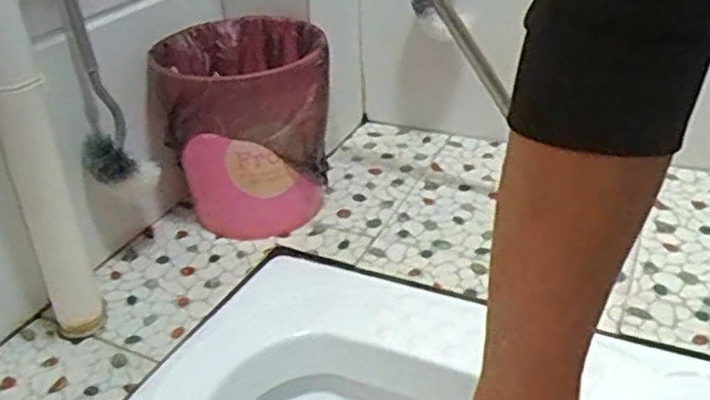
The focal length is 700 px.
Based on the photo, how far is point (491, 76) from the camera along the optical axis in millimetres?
849

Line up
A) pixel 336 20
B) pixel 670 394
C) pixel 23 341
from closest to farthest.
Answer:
pixel 670 394, pixel 23 341, pixel 336 20

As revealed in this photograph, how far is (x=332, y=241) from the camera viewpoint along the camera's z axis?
90.1 cm

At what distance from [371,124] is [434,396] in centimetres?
52.8

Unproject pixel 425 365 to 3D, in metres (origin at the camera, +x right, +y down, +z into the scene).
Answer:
(0.072, 0.171, 0.739)

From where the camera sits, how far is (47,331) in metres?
0.763

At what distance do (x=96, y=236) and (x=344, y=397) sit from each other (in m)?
0.394

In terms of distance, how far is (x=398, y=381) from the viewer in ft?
2.473

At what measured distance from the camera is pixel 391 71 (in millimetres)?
1132

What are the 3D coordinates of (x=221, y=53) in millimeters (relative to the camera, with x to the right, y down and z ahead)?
(-180, -199, 930)

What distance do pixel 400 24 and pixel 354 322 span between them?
1.730 feet

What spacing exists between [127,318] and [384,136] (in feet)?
1.722

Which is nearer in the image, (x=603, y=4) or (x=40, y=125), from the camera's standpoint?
(x=603, y=4)

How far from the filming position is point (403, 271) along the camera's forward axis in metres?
0.844

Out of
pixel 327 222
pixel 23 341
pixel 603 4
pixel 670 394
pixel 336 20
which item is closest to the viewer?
pixel 603 4

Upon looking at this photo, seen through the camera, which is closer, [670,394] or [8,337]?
[670,394]

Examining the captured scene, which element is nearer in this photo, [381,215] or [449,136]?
[381,215]

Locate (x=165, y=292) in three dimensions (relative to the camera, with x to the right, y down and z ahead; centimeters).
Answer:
(-22.4, 10.9, 82.1)

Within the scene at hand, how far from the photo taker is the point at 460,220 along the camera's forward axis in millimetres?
922

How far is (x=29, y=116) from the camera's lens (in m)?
0.751

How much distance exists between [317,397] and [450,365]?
16.2 cm

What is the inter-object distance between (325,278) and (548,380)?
497mm

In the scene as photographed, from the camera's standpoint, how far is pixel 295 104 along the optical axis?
32.80 inches
